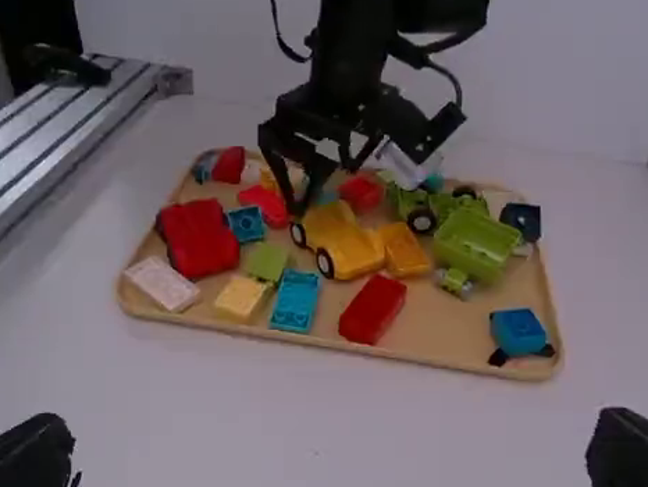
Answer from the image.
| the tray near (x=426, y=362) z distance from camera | 43 cm |
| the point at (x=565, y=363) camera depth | 45 cm |
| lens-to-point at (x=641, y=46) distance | 63 cm |
